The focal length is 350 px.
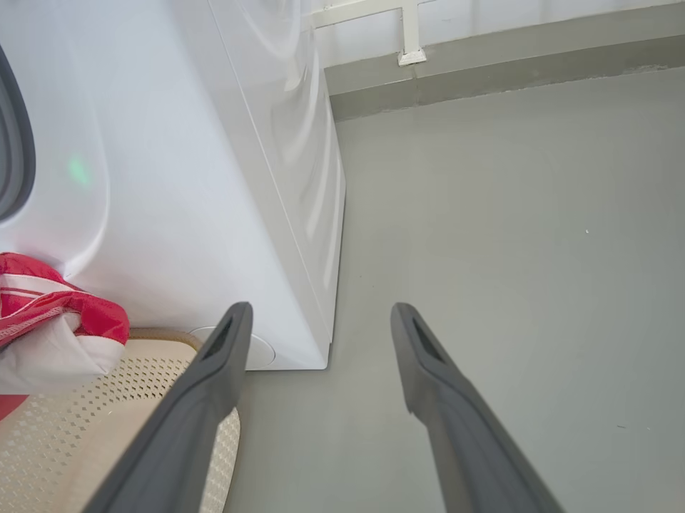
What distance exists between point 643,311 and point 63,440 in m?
0.735

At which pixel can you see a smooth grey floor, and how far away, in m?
[532, 250], 0.530 m

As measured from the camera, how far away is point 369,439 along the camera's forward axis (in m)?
0.388

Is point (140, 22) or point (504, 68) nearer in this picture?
point (140, 22)

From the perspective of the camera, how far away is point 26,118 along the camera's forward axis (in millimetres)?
221

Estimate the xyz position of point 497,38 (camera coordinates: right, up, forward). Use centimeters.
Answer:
(38.1, 54.0, 89.0)

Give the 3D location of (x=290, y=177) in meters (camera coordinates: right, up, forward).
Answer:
(-0.051, 0.075, 0.333)

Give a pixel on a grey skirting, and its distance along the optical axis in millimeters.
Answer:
(532, 63), 796 millimeters

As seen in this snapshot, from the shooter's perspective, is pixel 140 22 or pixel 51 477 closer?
pixel 140 22

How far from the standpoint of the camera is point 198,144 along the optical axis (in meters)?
0.213

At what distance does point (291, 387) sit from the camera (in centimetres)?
44.4

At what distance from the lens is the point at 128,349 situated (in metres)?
0.395

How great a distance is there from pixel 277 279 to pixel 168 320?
156 millimetres

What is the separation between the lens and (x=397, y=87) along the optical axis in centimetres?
84.1

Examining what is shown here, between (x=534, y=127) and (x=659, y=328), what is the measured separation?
1.530ft

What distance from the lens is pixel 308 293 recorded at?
14.42 inches

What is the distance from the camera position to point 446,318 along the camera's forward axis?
47.9 centimetres

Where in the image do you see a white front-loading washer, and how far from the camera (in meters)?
[195,179], 0.232 meters

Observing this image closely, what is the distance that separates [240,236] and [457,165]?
54.8 centimetres

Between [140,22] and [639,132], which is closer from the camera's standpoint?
[140,22]
